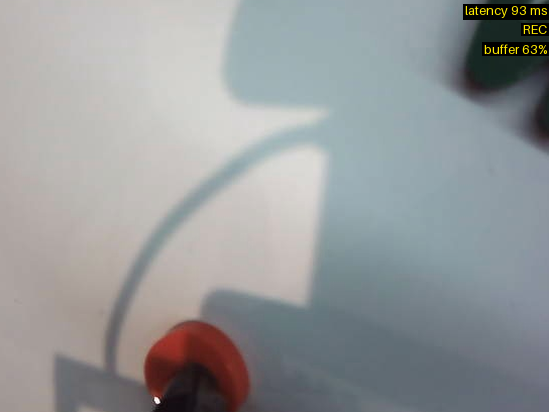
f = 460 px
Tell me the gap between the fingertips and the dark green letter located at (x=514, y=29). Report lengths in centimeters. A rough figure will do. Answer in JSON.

{"answer_cm": 8}

